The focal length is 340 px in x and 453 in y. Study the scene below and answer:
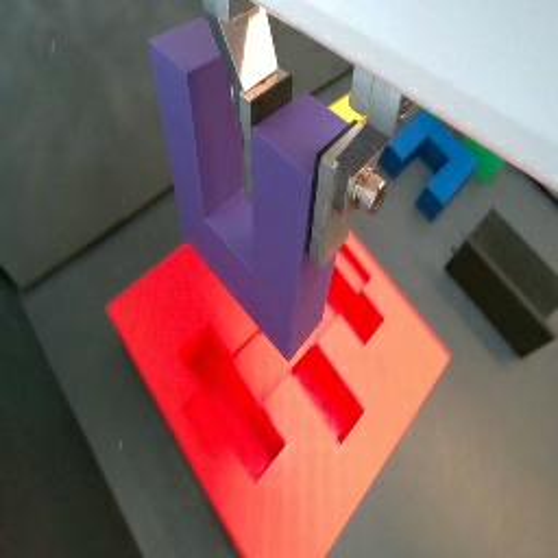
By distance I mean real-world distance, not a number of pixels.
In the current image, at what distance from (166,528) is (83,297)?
19.1 cm

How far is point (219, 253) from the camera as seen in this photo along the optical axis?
0.649 ft

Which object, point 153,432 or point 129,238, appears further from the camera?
point 129,238

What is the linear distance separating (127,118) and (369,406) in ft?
1.093

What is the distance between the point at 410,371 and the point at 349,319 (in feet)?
0.267

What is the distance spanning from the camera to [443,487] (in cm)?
33.6

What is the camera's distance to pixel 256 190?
0.468 feet

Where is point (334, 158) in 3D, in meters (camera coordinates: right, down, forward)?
(0.020, -0.030, 0.110)

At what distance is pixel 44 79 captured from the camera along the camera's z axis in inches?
12.63

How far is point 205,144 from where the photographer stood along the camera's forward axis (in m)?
0.171

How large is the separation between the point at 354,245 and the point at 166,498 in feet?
0.840

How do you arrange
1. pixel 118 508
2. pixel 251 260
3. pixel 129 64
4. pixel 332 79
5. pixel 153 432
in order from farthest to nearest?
pixel 332 79
pixel 129 64
pixel 153 432
pixel 118 508
pixel 251 260

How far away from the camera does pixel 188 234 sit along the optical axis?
0.721ft

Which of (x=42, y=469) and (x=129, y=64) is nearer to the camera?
(x=42, y=469)

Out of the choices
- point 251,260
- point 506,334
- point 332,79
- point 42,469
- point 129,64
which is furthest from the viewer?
point 332,79

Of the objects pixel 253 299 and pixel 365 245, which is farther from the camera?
pixel 365 245

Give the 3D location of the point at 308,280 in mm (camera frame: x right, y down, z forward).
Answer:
(17, 0, 158)

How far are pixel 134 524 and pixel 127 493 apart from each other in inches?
0.77

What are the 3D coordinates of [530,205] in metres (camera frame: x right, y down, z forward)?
(0.391, -0.086, 0.512)

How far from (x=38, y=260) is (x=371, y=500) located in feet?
1.227

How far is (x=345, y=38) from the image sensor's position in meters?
0.076

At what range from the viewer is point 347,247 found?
0.362m

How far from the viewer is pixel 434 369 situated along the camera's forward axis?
1.059ft
